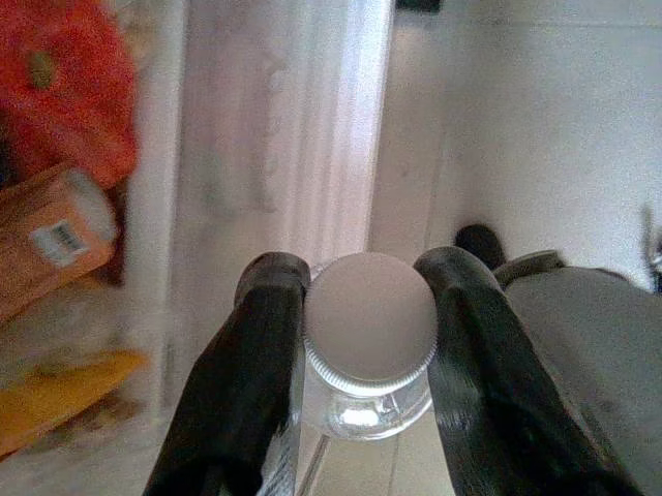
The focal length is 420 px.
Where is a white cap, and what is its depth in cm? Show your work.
Location: (369, 334)
Opposite edges: (370, 253), (370, 395)
Size in pixels = 395 - 253 = 142 px
Physical size ≈ 2.8 cm
Depth = focal length · physical size / size in pixels = 420 · 2.8 / 142 = 8.3 cm
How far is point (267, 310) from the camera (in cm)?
7.4
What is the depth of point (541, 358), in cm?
6.5
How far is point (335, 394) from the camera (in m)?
0.09
